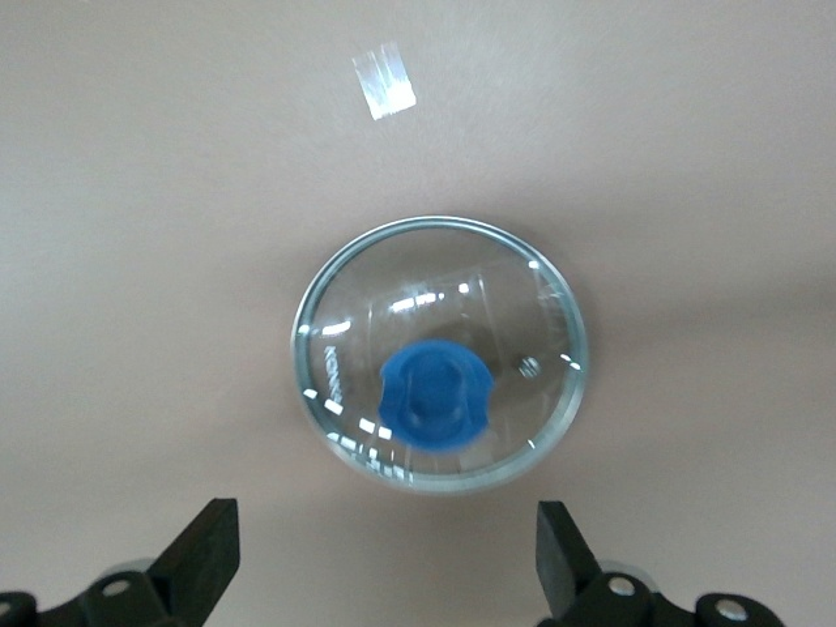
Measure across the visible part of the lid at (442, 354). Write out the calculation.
Actual span ≈ 17.3 cm
Edges: (294, 354), (587, 354)
Span in the image = 587 - 294 = 293 px
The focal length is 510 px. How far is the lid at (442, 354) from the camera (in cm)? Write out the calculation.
Depth = focal length × actual span / span in the image = 510 × 17.3 / 293 = 30.1 cm
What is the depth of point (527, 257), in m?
0.280
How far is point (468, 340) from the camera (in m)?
0.295
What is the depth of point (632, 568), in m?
0.336
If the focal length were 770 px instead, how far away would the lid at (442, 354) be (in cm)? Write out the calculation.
Depth = focal length × actual span / span in the image = 770 × 17.3 / 293 = 45.5 cm
